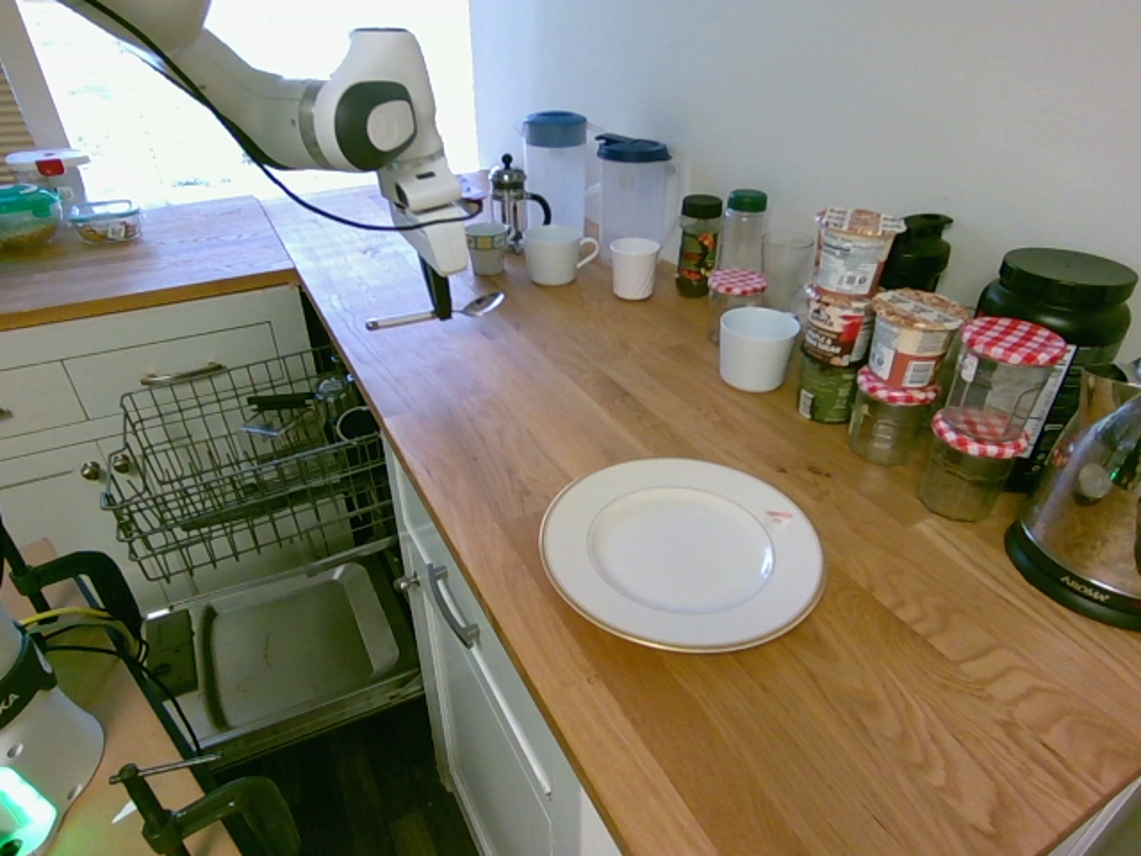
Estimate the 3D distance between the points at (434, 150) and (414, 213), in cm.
8.5
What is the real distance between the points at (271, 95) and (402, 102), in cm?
13.0
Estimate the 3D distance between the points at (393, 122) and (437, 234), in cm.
12.6
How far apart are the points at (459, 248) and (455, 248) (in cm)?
0.4
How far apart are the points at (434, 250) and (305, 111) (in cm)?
18.8
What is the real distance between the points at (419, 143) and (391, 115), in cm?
7.5
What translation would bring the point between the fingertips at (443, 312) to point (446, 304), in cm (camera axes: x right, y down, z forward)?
0.8, -0.9, -1.7
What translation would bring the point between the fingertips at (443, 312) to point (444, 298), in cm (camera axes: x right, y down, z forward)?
0.7, -1.5, -2.4
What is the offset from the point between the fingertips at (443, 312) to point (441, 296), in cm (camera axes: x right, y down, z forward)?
0.3, -1.7, -2.9
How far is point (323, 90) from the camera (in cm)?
66.9
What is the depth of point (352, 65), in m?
0.686
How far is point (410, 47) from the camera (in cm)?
72.9
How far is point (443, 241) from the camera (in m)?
0.787
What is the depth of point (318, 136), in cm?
68.0
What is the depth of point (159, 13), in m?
0.490
